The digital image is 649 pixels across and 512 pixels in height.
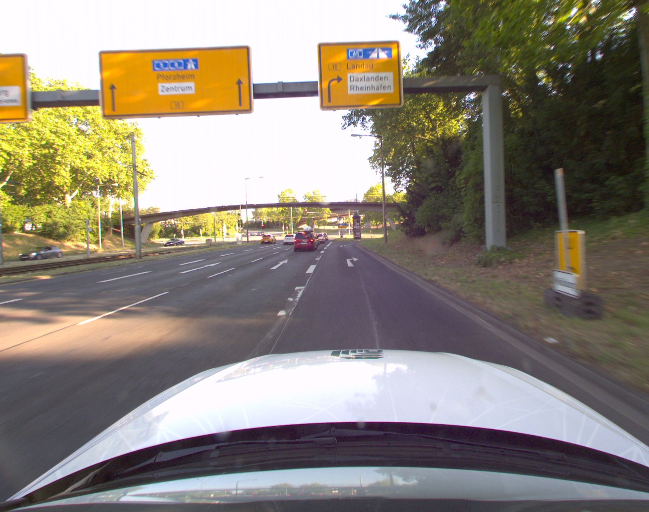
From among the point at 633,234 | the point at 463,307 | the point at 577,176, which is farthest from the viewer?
the point at 577,176

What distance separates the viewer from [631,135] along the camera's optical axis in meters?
7.66

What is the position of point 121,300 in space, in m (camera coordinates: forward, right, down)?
(8.65, -5.06, 1.08)

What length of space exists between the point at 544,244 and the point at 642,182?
8.83 ft

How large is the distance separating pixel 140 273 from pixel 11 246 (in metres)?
39.8

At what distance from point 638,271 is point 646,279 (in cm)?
44

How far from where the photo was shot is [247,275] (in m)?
12.5

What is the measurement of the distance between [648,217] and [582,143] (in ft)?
12.2

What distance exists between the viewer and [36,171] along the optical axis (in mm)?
44455

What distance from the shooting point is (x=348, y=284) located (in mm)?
9298

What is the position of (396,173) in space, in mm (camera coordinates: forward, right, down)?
(31517, 7480, -8480)

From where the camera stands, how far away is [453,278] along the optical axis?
27.1 ft

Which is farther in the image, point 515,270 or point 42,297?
point 42,297

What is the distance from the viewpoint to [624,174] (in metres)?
8.69

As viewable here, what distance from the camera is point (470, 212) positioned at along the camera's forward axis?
11911 millimetres

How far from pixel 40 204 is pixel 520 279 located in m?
76.2

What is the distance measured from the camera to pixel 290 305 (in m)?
6.87

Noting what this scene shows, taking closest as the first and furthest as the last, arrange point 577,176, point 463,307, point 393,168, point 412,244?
point 463,307
point 577,176
point 412,244
point 393,168

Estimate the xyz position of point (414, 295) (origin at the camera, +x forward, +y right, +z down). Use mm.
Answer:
(7300, 2124, 902)

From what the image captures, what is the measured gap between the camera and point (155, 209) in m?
61.2

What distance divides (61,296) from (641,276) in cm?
1375

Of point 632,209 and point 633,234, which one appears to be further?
point 632,209

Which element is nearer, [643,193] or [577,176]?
[643,193]
